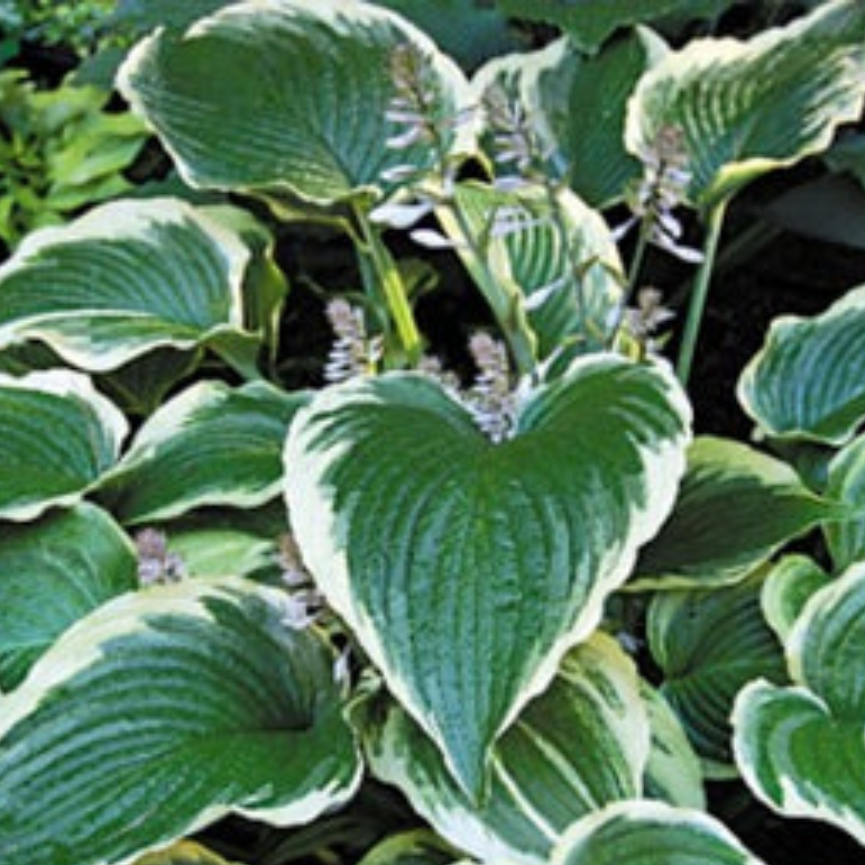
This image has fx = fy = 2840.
- Of the two, the green plant stem at column 701, row 291 and the variegated hosta leaf at column 146, row 742, which is closest to the camera?
= variegated hosta leaf
- How far into the scene is the spot at column 476, row 668, counting from the camera, in feet? Just the number.
= 5.0
- Find out if the spot at column 328, row 681 is farther than 4 feet from the camera
= Yes
- Q: distance between the spot at column 8, row 496 and the variegated hosta leaf at column 146, row 742, in feet? Just the number.
= 0.7
- Give an estimate of the distance between the spot at column 476, row 668 and the spot at column 328, row 681. (in feet) Just the number.
= 0.5
